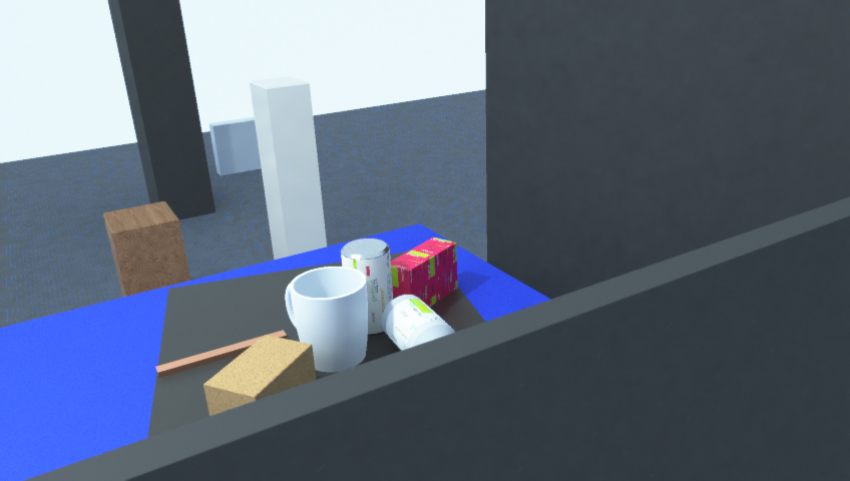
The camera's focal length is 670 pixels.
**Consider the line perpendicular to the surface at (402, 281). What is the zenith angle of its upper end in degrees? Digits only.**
90

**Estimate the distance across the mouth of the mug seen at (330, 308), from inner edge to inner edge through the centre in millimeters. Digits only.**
88

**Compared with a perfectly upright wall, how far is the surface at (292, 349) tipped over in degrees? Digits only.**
90

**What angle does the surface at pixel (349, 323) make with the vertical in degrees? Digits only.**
3

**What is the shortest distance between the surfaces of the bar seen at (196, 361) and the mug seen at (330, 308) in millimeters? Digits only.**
25

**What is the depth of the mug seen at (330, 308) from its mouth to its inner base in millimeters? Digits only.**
102

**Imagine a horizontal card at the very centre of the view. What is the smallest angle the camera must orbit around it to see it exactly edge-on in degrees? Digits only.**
22

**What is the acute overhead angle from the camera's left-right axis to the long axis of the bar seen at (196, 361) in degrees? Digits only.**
29

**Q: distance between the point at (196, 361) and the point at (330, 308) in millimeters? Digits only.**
208

